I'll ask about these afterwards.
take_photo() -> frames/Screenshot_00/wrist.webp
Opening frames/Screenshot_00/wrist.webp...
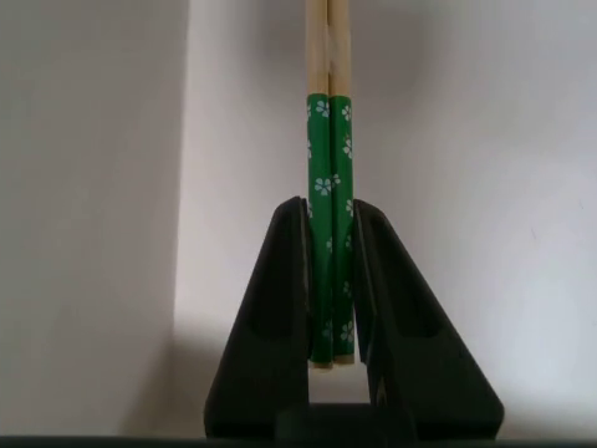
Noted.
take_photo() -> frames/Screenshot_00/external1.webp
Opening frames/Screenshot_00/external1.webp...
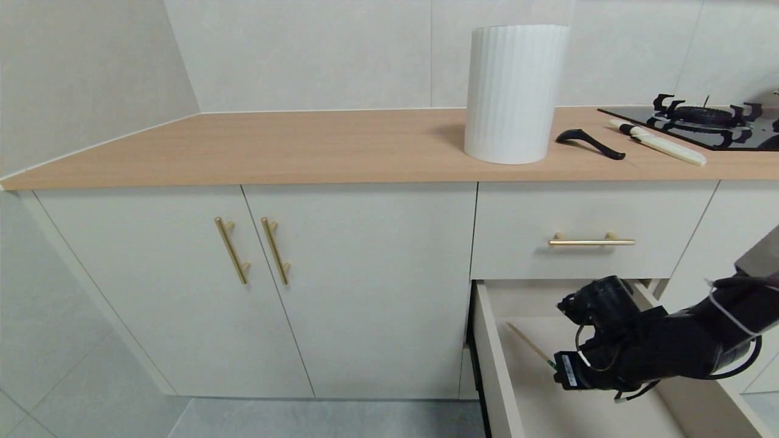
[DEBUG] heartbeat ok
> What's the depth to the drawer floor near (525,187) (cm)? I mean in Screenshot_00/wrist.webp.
22.0cm
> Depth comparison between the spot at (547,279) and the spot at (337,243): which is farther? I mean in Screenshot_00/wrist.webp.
The spot at (547,279)
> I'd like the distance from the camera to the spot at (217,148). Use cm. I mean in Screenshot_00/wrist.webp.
24.1cm
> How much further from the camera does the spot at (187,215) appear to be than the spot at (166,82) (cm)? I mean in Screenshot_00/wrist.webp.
4.4cm
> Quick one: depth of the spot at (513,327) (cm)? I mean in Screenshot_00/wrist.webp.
23.9cm
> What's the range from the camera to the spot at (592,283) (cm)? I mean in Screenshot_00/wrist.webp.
22.4cm
